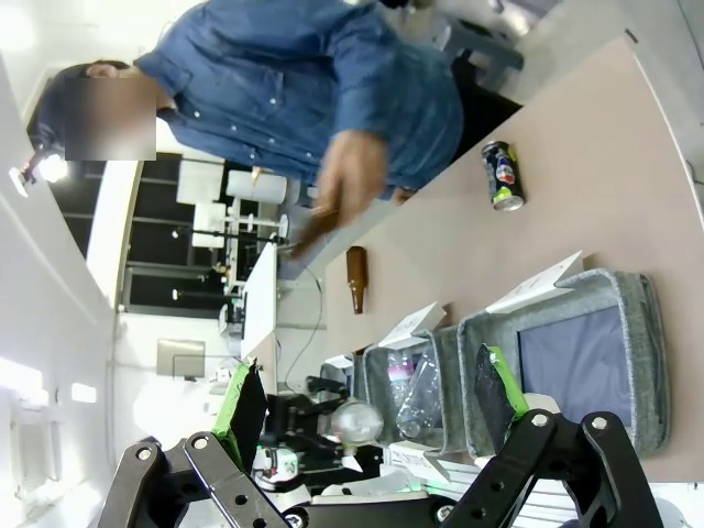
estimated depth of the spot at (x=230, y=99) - 72.1 centimetres.
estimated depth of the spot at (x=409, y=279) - 92.7 centimetres.
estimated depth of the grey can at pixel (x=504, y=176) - 60.3 centimetres.
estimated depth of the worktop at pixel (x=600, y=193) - 47.2 centimetres.
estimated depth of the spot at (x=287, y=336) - 259.8 centimetres.
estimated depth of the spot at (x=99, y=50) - 384.0 centimetres.
